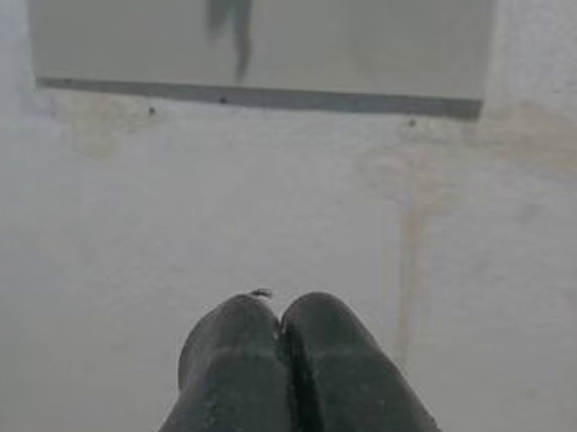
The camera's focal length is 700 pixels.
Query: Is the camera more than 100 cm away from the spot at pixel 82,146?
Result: No
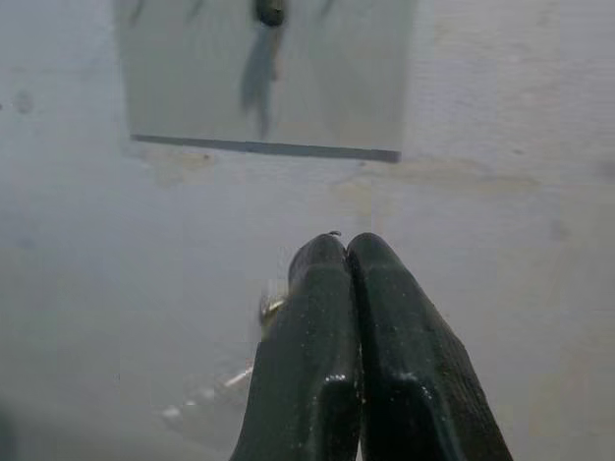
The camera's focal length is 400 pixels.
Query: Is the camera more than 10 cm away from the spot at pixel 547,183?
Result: Yes
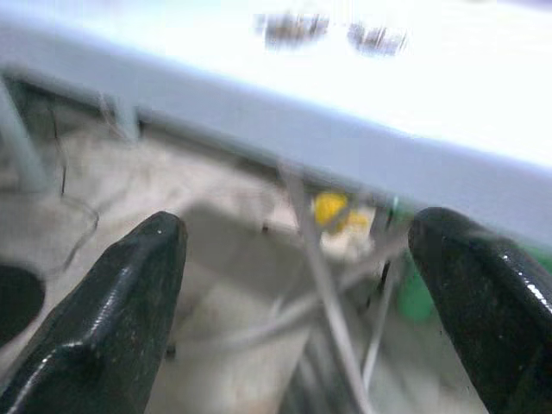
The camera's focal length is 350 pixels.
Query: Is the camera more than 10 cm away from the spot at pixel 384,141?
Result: Yes
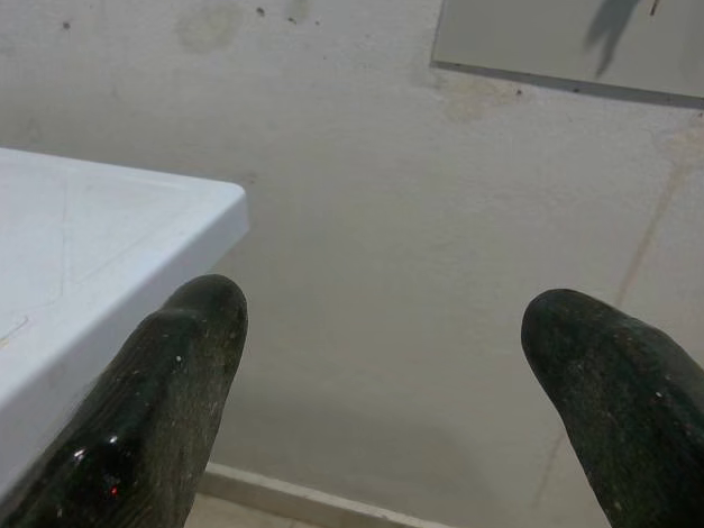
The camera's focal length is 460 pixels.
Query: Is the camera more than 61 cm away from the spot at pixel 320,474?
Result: Yes
